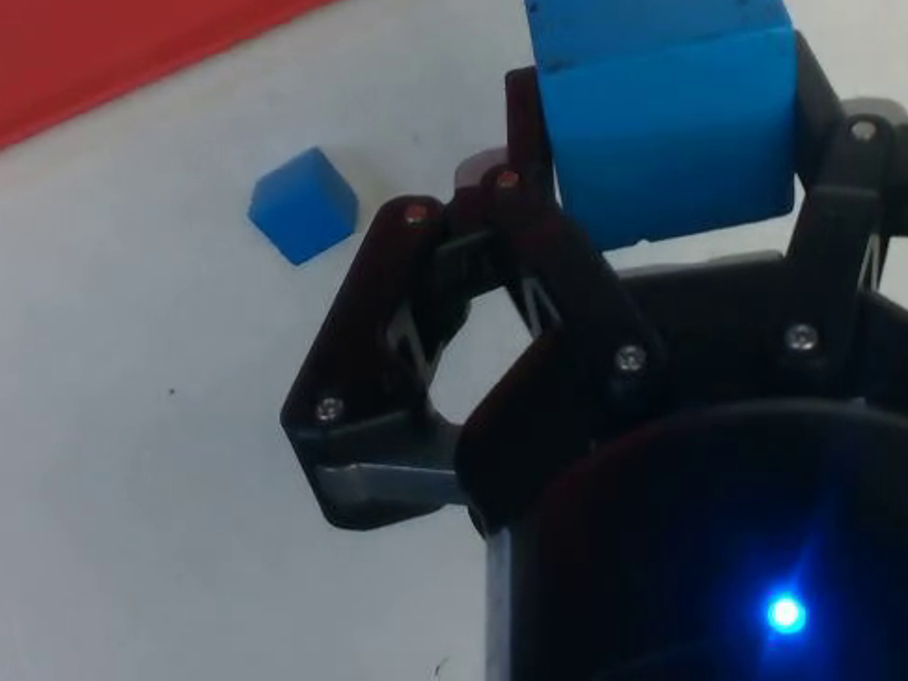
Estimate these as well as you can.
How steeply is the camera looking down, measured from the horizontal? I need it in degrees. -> 54
